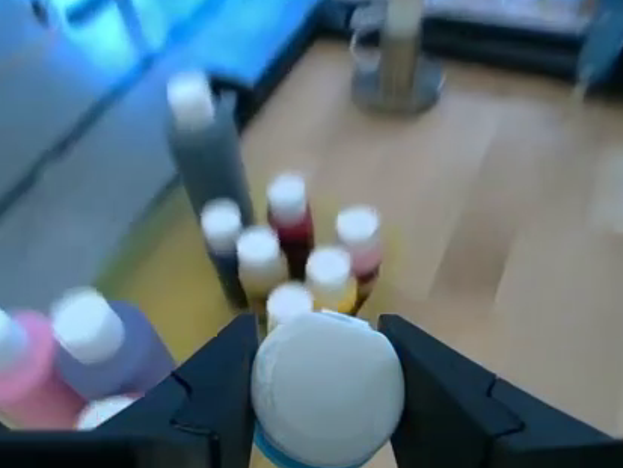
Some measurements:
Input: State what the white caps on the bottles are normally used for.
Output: They close the bottles so that the contents don't spill or dry out.
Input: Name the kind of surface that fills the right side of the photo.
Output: It is a light wooden surface, like a tabletop.
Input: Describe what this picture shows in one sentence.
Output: A black gripper holds a white-capped item above a light wooden surface, with a group of colourful white-capped bottles nearby.
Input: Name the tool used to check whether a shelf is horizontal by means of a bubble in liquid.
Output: A spirit level
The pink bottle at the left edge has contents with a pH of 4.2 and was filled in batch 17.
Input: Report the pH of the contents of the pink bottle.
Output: The contents of the pink bottle have a pH of 4.2.
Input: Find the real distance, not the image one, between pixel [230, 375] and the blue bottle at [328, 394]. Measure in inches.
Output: Roughly 0.7in.
